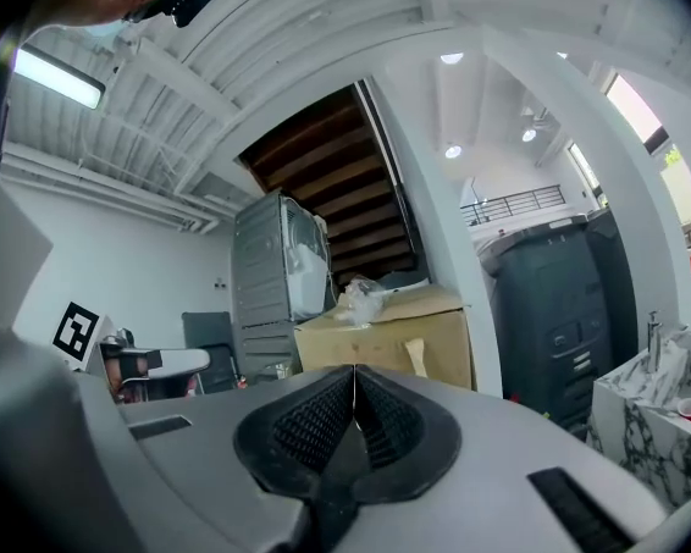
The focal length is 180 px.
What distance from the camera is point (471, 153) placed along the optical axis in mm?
3468

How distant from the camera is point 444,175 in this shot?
25.40 inches

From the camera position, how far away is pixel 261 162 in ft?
5.113

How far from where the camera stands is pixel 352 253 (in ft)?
7.681

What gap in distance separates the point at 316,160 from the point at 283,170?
38.2cm

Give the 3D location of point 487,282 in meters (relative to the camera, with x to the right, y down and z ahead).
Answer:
(0.694, 0.034, 0.755)

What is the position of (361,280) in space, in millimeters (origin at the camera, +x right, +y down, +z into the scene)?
(63, 14, 707)

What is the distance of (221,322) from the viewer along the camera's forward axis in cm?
210.8

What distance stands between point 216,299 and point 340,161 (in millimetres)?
2324

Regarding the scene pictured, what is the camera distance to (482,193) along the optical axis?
12.750 ft

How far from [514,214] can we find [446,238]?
197.24 inches

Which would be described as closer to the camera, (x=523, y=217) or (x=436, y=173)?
(x=436, y=173)

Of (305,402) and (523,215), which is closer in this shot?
(305,402)

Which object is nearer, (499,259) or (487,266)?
(499,259)

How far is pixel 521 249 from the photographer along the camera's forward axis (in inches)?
22.82

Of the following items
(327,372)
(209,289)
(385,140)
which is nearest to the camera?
(327,372)

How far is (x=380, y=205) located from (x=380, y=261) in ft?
2.522

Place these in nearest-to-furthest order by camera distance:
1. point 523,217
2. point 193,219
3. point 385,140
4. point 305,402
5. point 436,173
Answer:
point 305,402 → point 436,173 → point 385,140 → point 193,219 → point 523,217

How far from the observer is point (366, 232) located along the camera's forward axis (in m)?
2.162

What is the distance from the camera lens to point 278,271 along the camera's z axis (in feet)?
3.321

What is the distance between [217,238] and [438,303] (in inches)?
119.34

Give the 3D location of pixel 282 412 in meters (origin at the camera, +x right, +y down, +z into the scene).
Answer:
(-0.023, 0.049, 0.057)

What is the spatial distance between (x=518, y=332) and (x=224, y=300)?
3.045 m
